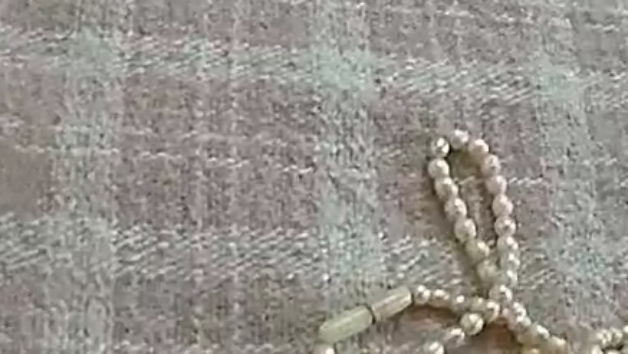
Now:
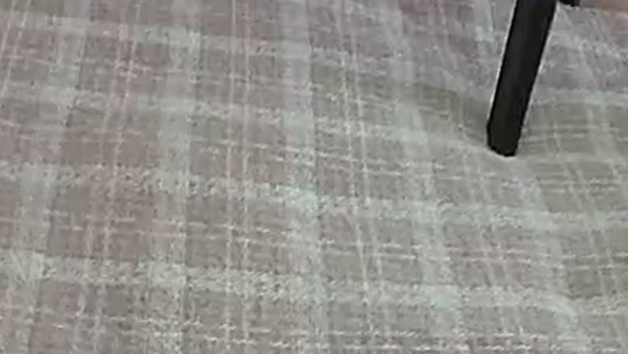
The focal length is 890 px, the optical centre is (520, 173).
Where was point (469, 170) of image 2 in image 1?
out of view
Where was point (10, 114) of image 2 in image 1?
out of view
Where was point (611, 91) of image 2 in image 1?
out of view
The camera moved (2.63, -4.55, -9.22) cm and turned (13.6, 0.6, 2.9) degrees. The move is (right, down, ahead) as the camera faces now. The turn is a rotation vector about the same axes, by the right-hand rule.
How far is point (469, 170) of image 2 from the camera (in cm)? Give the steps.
Same point in image 1: out of view, so can't triangulate
Estimated depth ≈ 36.0 cm
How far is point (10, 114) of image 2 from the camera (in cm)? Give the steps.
Same point in image 1: out of view, so can't triangulate
Estimated depth ≈ 28.9 cm
